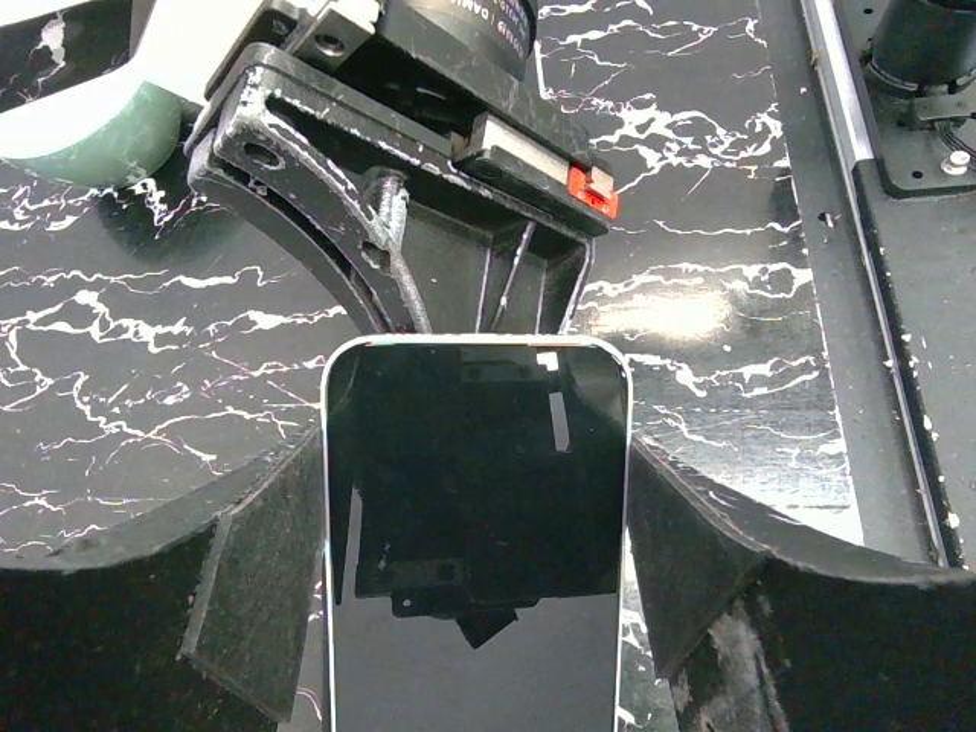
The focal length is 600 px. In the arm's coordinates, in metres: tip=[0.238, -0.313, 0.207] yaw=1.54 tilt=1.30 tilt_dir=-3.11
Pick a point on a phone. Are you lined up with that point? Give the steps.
Phone: pixel (476, 449)
Spot straight below the gripper: (482, 448)
Offset right in the image ≈ 0.001 m
Offset up in the image ≈ -0.003 m
Image right, in the arm's axes = (cos(yaw), sin(yaw)) = (cos(1.54), sin(1.54)) = (0.031, 1.000)
Image up, in the arm's axes = (-sin(yaw), cos(yaw)) = (-1.000, 0.031)
Move = offset right · image right + offset up · image up = 0.001 · (0.031, 1.000) + (-0.003) · (-1.000, 0.031) = (0.003, 0.001) m
Target = tip + move = (0.238, -0.313) + (0.003, 0.001) = (0.241, -0.312) m
Length of the move = √(0.003² + 0.001²) = 0.003 m
Lined up (within 0.02 m)? 0.003 < 0.02, so yes
